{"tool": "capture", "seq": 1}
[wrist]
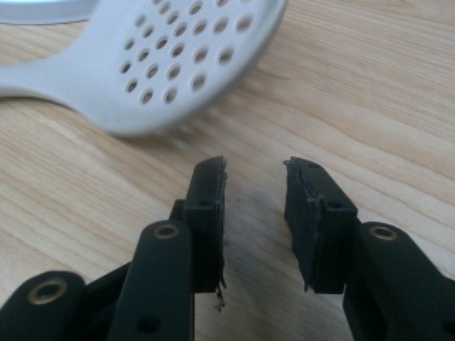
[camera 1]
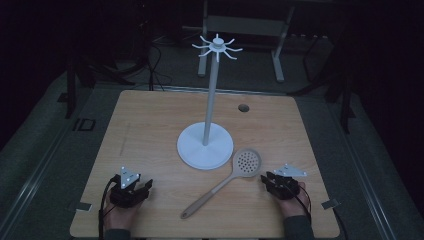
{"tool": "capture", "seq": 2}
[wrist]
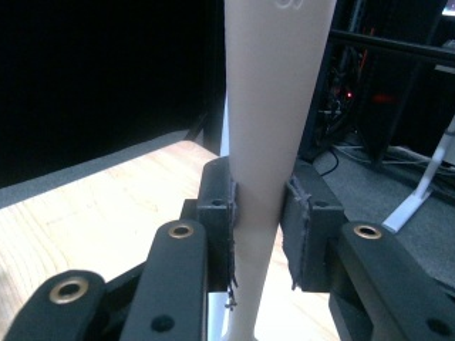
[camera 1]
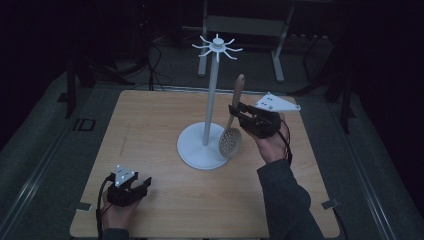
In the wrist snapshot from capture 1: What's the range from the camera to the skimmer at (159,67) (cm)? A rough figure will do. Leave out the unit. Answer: 13
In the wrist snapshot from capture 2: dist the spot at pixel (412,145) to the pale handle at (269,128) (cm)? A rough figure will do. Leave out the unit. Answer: 206
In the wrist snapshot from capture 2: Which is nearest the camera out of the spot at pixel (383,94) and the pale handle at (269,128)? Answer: pale handle at (269,128)
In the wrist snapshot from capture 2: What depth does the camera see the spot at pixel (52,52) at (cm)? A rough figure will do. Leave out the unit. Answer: 115
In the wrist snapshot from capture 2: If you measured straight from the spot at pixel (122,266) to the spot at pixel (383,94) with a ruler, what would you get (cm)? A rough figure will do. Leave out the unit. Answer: 162
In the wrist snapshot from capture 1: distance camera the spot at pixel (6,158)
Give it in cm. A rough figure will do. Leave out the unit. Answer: 12
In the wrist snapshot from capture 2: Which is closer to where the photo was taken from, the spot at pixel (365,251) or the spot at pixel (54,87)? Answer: spot at pixel (365,251)
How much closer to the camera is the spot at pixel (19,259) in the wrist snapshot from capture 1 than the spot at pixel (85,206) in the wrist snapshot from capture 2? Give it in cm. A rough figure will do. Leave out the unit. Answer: 39
